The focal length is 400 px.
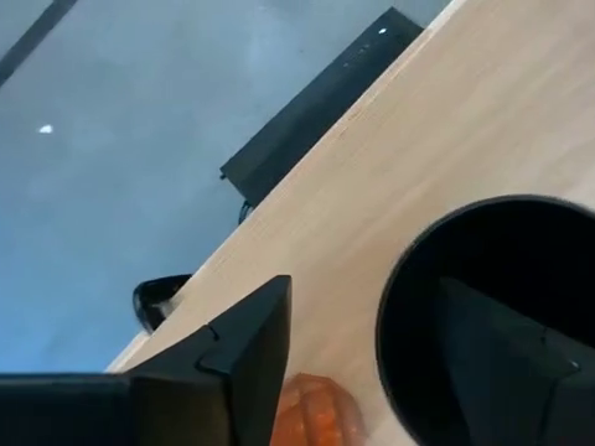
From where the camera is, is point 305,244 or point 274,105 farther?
point 274,105

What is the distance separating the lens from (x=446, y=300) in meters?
0.091

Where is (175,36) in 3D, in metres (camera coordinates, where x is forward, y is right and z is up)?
(1.289, -0.377, 0.582)

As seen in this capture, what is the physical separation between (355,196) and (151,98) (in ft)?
4.003

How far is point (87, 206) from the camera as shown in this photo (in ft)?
4.314

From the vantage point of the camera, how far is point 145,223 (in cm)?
127.3

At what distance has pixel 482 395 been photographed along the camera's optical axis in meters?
0.075

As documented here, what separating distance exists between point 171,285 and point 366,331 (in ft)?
0.823

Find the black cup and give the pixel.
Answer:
(529,309)

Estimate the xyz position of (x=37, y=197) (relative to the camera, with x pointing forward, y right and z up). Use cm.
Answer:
(135.0, -82.3, 8.1)

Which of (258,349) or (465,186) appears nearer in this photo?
(258,349)

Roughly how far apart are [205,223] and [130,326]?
0.388 meters

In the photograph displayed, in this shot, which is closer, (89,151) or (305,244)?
(305,244)

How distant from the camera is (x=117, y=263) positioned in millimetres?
1283

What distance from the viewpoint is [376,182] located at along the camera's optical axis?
0.770 feet

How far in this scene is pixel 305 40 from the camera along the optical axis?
3.938 ft

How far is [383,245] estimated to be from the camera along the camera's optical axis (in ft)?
0.765

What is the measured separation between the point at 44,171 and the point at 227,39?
0.722 meters
